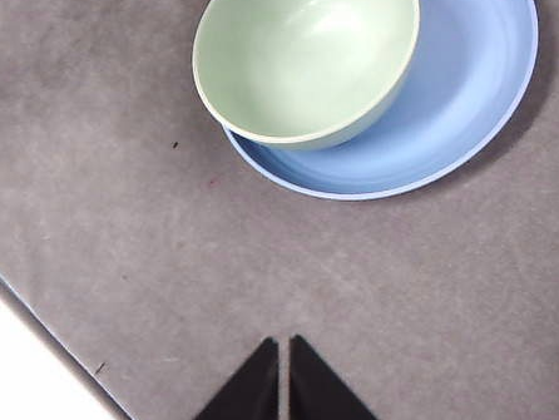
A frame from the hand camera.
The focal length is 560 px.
the spot at x=179, y=232 camera range (centimeters): 37.7
the spot at x=366, y=369 camera range (centimeters): 31.3
Euclidean distance the spot at x=445, y=88 to the spot at x=366, y=369 (centimeters): 17.8
the spot at x=523, y=114 camera range (centimeters): 33.4
the spot at x=430, y=372 z distance from camera (centimeters): 30.2
camera-to-spot at x=282, y=336 distance (centimeters): 33.4
depth at the spot at x=445, y=88 (centimeters): 35.4
estimated 3D distance, the spot at x=523, y=114 to the spot at x=183, y=367 (centimeters): 25.4
